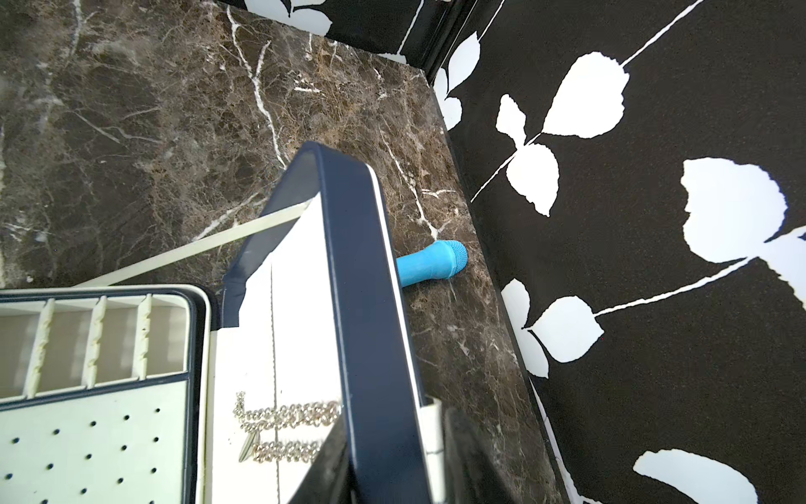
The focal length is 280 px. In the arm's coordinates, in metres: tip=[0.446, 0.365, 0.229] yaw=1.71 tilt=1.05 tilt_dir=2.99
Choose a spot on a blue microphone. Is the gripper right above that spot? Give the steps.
Blue microphone: at (440, 259)
Going straight down, the gripper lands at: (401, 420)
Gap right in the picture ~ 0.129 m
Gap up in the picture ~ 0.167 m
Picture right, in the arm's axes = (cos(yaw), sin(yaw)) = (cos(1.71), sin(1.71)) = (-0.139, 0.990)
Picture up, in the arm's axes = (-sin(yaw), cos(yaw)) = (-0.990, -0.139)
Move = gap right * picture right + gap up * picture up = 0.129 * (-0.139, 0.990) + 0.167 * (-0.990, -0.139) = (-0.183, 0.104) m
New position = tip + move = (0.446, 0.365) + (-0.183, 0.104) = (0.263, 0.469) m
Length of the move = sqrt((-0.183)**2 + 0.104**2) = 0.210 m
Lined up (within 0.02 m)? 0.210 >= 0.02, so no
